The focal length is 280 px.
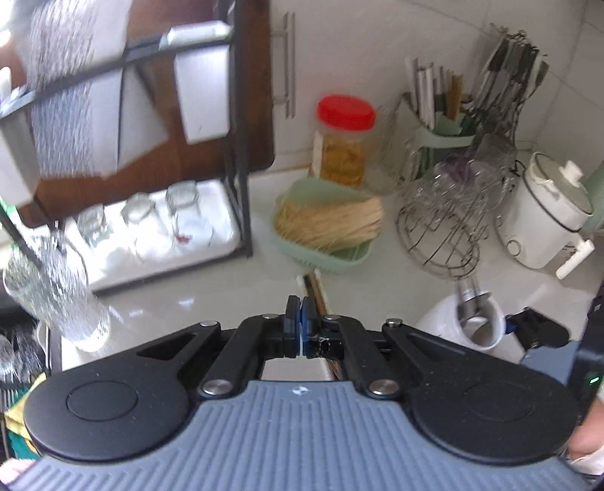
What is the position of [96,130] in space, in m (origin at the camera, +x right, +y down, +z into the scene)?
(-0.189, -0.098, 0.196)

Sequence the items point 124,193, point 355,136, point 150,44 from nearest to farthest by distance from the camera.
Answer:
point 150,44, point 124,193, point 355,136

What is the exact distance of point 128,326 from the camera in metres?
0.316

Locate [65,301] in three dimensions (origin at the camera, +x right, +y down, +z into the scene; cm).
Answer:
(-26.0, 7.1, 22.5)

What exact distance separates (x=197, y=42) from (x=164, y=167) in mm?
212

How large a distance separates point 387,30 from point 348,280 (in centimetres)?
41.5

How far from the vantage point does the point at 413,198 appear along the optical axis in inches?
16.11

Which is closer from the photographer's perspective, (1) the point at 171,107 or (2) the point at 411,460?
(2) the point at 411,460

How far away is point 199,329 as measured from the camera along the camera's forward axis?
0.295 ft

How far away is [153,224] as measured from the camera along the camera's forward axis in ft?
1.205

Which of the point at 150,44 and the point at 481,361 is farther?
the point at 150,44

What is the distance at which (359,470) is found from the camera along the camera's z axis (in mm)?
35

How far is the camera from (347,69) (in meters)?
0.407

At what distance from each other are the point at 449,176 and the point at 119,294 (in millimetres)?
512

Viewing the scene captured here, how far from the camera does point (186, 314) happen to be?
0.342 m

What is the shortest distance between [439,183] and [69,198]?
0.532 meters

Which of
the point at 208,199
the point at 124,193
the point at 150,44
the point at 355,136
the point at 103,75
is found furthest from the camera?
the point at 208,199

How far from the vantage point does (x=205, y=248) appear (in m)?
0.384

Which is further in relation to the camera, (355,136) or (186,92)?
(355,136)

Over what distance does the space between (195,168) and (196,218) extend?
69 millimetres

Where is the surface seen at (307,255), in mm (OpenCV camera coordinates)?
(8, 23, 362)

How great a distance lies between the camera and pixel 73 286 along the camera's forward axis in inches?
9.51

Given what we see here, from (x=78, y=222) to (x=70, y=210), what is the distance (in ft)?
0.082
